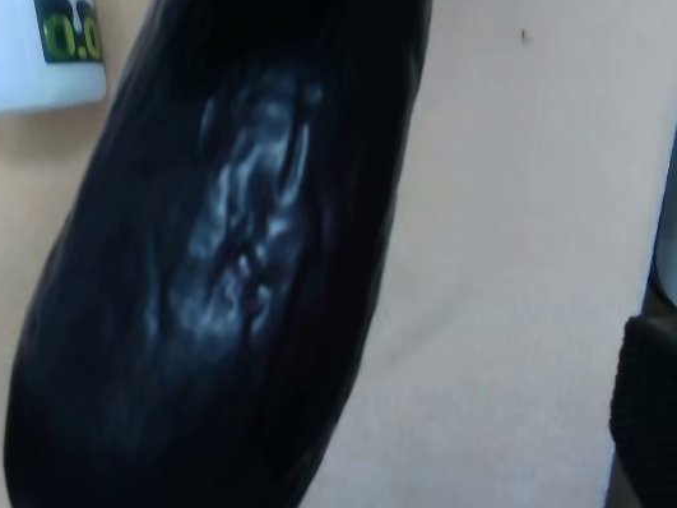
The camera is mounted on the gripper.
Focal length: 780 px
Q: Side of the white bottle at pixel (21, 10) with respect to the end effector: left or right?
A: left
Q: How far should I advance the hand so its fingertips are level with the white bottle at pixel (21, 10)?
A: 192 millimetres
